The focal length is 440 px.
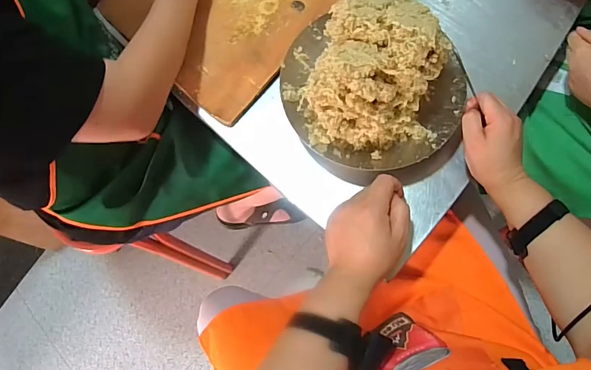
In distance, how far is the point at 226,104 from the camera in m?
0.569

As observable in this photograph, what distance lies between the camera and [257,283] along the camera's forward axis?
115.4 cm

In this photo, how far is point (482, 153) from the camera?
460 mm

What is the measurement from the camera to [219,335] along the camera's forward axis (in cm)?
66.7

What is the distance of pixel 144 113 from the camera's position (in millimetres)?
481

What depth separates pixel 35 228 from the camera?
1.135m

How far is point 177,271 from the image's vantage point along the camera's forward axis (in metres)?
1.176

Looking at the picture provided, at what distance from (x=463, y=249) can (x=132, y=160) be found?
0.473 meters

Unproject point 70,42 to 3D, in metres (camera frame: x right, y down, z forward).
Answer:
(-0.254, -0.154, 0.431)

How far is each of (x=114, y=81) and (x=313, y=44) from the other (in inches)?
9.88

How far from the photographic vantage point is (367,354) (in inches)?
17.41

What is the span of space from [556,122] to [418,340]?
0.358 metres

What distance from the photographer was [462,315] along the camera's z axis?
521 mm

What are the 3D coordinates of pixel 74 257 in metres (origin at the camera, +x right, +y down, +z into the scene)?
(-0.682, 0.238, 1.236)

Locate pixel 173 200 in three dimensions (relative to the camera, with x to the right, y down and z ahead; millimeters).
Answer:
(-176, 24, 627)
